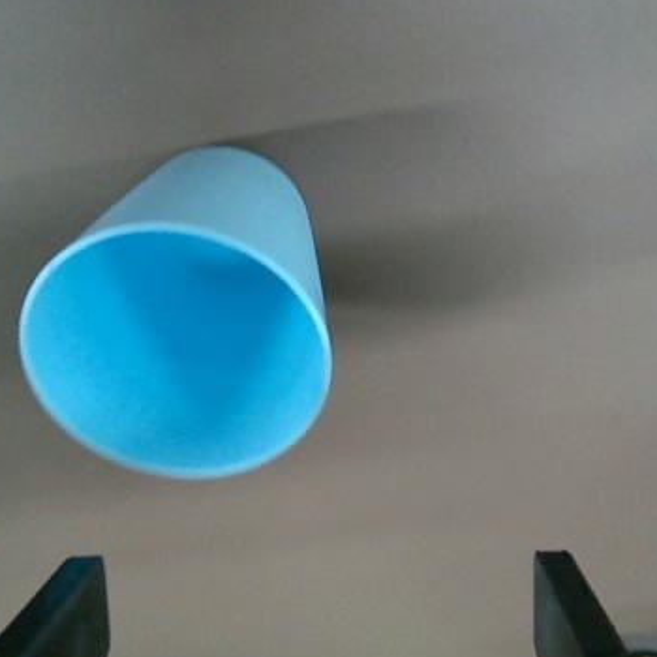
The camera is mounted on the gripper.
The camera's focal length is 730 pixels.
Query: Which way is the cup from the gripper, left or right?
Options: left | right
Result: left
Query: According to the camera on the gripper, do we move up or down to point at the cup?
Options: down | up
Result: up
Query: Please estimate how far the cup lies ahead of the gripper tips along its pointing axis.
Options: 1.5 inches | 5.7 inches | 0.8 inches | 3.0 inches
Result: 3.0 inches
